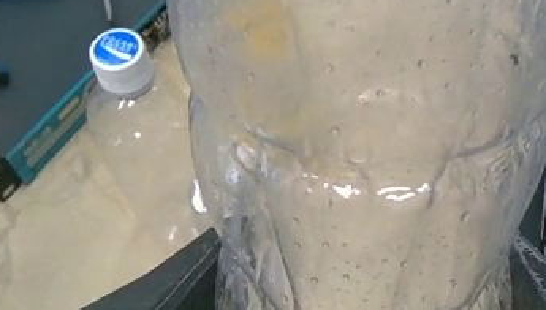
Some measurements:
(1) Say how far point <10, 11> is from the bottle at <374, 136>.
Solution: 63.5 centimetres.
